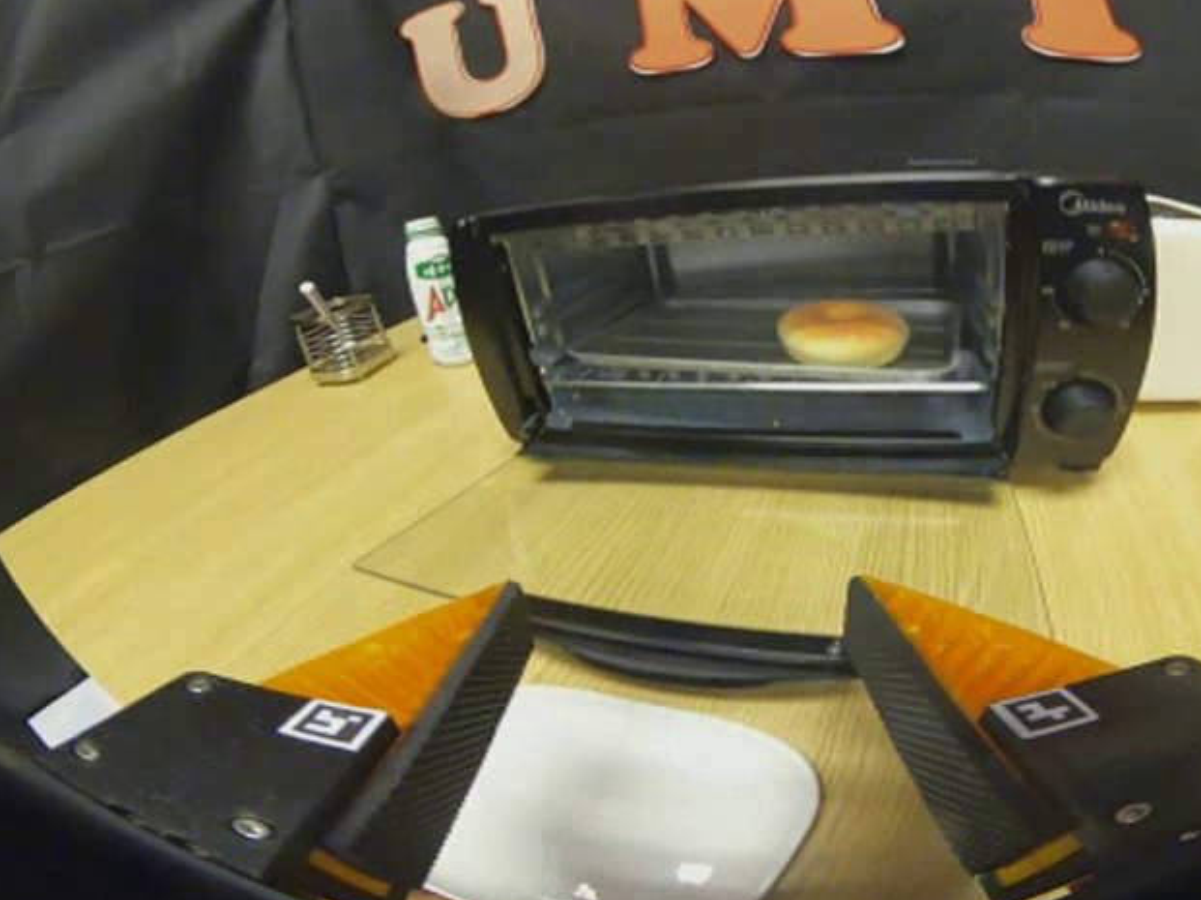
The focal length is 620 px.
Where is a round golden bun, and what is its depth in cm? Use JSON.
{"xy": [844, 331], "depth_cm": 33.1}
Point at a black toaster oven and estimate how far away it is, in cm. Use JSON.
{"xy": [1060, 322], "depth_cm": 24.0}
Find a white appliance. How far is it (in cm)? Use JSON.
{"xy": [1198, 302], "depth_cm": 30.2}
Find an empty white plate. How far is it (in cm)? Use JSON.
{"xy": [627, 815], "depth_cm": 15.0}
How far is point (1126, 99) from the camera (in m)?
0.574
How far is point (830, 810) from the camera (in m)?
0.146
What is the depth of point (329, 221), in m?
1.070
